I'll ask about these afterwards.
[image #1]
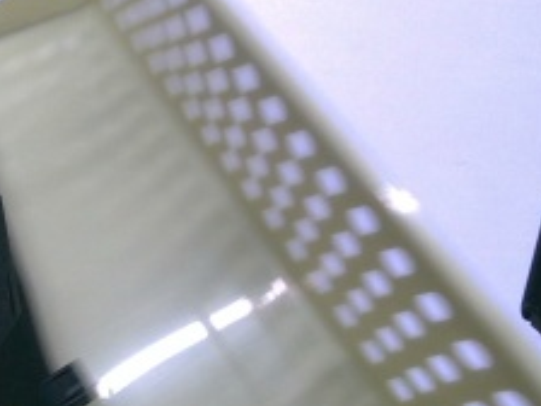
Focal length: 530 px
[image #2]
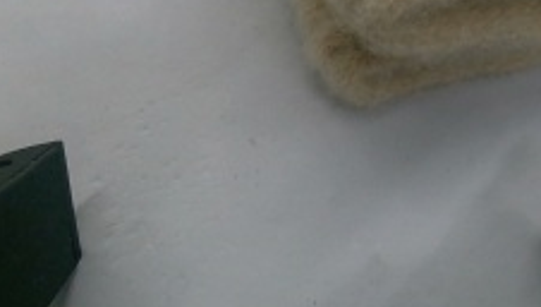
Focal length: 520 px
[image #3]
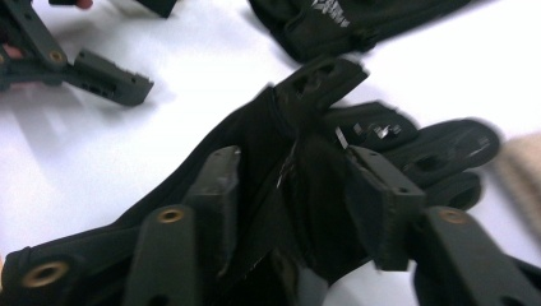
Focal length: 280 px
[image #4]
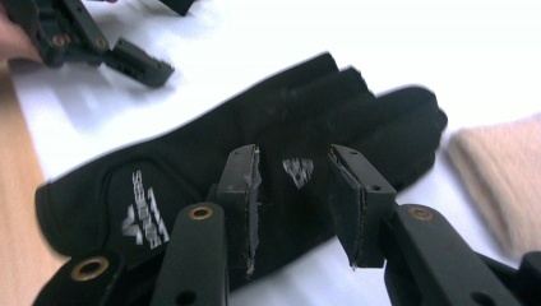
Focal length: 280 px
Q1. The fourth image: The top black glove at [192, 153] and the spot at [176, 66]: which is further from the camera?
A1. The spot at [176, 66]

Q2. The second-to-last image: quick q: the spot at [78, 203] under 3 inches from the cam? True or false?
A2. False

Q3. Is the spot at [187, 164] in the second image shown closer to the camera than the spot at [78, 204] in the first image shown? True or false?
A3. True

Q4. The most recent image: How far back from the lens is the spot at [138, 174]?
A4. About 6.4 inches

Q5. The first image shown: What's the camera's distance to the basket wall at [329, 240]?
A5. About 6.7 inches

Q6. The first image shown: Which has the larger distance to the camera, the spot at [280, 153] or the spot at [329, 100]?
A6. The spot at [329, 100]

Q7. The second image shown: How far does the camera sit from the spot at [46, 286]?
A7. About 3.1 inches

